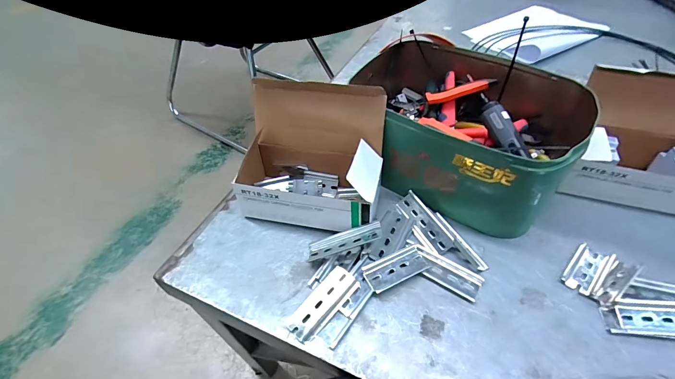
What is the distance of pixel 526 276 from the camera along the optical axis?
417mm

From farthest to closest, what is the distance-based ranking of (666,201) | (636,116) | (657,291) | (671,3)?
(671,3) → (636,116) → (666,201) → (657,291)

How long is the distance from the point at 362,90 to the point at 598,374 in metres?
0.397

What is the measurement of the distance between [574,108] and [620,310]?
267 mm

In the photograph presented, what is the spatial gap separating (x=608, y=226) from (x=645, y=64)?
42.8 cm

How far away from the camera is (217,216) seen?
0.494m

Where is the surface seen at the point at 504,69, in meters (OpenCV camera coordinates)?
(0.252, -0.181, 0.512)

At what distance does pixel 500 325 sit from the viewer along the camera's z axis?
378mm

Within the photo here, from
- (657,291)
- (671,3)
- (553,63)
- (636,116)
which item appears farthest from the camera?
(671,3)

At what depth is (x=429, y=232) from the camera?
1.499 ft

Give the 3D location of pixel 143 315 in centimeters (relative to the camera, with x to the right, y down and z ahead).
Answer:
(-49.7, 32.3, 87.0)

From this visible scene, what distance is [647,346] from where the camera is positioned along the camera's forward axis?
1.164 ft

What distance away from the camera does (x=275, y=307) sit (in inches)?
15.76

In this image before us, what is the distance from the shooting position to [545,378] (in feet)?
1.116

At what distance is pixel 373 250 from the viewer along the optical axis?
428mm

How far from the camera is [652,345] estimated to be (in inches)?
13.97

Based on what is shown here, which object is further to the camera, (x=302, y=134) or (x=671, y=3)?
(x=671, y=3)

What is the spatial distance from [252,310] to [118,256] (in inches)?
30.82

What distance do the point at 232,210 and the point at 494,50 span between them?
68.8 centimetres

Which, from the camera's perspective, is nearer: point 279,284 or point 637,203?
point 279,284

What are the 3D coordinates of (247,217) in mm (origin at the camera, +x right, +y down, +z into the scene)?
(-129, 40, 490)

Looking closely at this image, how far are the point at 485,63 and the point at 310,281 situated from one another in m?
0.420
